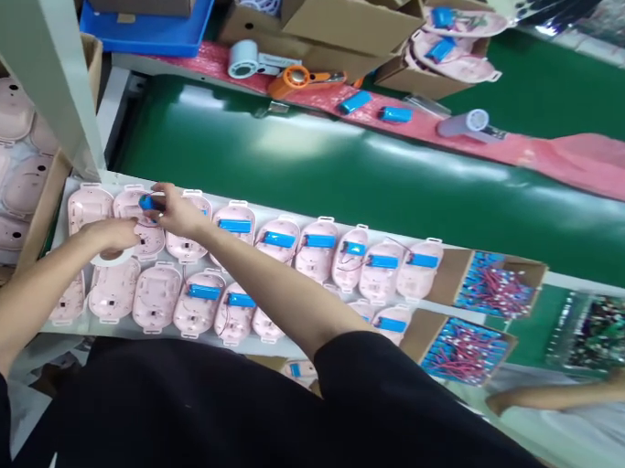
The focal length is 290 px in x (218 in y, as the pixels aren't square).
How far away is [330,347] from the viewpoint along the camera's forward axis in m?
0.361

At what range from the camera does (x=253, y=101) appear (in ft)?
2.357

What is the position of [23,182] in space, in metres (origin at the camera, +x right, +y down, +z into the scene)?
(-0.570, -0.164, 0.435)

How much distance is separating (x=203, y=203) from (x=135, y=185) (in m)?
0.149

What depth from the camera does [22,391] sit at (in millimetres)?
644

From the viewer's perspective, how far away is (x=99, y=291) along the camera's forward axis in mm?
471

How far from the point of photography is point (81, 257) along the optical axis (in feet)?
0.965

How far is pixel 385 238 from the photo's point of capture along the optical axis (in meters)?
0.858

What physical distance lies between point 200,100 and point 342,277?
69.2cm

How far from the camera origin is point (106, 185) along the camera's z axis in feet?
1.563

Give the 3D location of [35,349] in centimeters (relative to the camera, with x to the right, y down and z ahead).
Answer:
(-88.2, 54.9, 69.2)

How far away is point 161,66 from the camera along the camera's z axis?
56.3cm

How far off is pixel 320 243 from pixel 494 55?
80.8cm

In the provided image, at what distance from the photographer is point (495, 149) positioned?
1063 mm

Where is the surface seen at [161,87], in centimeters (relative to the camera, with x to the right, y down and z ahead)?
(-31.0, -45.3, 61.9)
